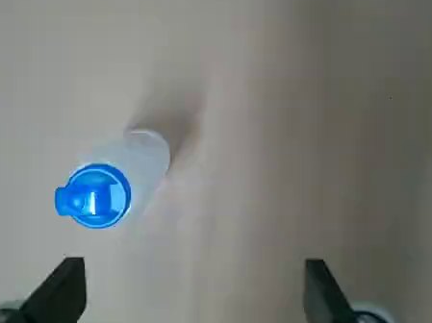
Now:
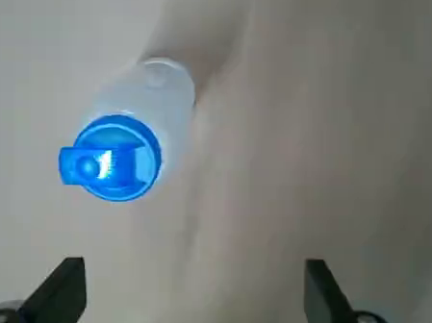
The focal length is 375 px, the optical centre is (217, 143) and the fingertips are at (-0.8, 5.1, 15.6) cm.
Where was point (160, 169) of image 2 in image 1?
[130, 201]
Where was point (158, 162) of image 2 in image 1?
[128, 196]
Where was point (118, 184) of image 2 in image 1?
[98, 214]
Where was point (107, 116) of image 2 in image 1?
[92, 164]
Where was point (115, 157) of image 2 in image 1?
[96, 193]
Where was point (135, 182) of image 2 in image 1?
[110, 212]
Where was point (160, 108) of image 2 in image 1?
[134, 160]
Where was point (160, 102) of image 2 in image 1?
[134, 156]
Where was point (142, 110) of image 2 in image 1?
[121, 162]
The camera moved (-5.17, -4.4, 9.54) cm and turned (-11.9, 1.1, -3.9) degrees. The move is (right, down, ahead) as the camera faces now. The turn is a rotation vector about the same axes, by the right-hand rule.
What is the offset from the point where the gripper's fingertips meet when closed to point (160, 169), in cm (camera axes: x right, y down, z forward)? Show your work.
Same point in image 1: (130, 201)
Lens distortion: small
Without the rotation = (130, 201) rotated by (11.9, -1.1, 3.9) degrees = (122, 117)
Shift in y = 117 - 169 = -52 px
Pixels from centre = 117 - 143 = -26 px
Depth = (focal length × move down - pixels from centre × move ahead) / shift = (375 × (-4.4) - (-26) × 9.54) / (-52) = (-1650 - (-248.04)) / (-52) = -1401.96 / (-52) = 27.0 cm
Right of the camera = (x - centre x) × depth / focal length = (160 - 217) × 27.0 / 375 = -4.1 cm
Down from the camera = (y - centre y) × depth / focal length = (169 - 143) × 27.0 / 375 = 1.9 cm
From the fingertips = (right, down, depth) - fingertips = (-4.1, 1.9, 27.0) - (-0.8, 5.1, 15.6) = (-3.3, -3.2, 11.4) cm
Is that point where the fingertips would close? no
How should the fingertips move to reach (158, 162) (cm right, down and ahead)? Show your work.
Same point in image 1: (128, 196)
Lens distortion: small
Without the rotation = (128, 196) rotated by (11.9, -1.1, 3.9) degrees = (120, 111)
Shift in y = 111 - 162 = -51 px
Pixels from centre = 111 - 143 = -32 px
Depth = (focal length × move down - pixels from centre × move ahead) / shift = (375 × (-4.4) - (-32) × 9.54) / (-51) = (-1650 - (-305.28)) / (-51) = -1344.72 / (-51) = 26.4 cm
Right of the camera = (x - centre x) × depth / focal length = (158 - 217) × 26.4 / 375 = -4.2 cm
Down from the camera = (y - centre y) × depth / focal length = (162 - 143) × 26.4 / 375 = 1.3 cm
From the fingertips = (right, down, depth) - fingertips = (-4.2, 1.3, 26.4) - (-0.8, 5.1, 15.6) = (-3.4, -3.8, 10.8) cm
Is that point where the fingertips would close? no
